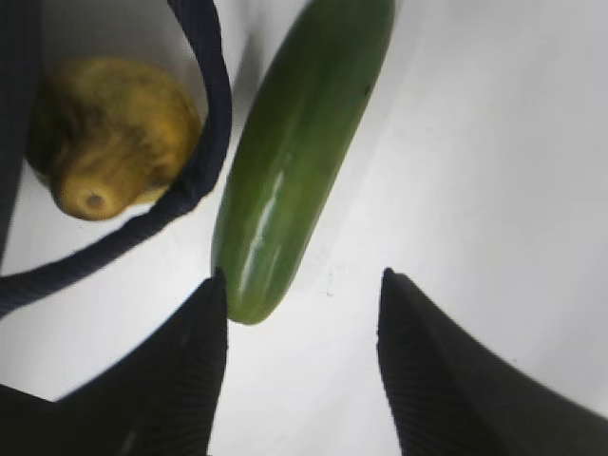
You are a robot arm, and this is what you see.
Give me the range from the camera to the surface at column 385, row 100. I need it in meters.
It's roughly 0.243 meters from the lens.
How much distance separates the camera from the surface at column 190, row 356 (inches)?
Close to 3.4 inches.
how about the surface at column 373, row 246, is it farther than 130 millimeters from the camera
Yep
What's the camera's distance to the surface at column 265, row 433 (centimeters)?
Roughly 31.0 centimeters.
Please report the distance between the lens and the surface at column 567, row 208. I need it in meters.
Roughly 0.254 meters.
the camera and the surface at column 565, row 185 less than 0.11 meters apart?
Nope
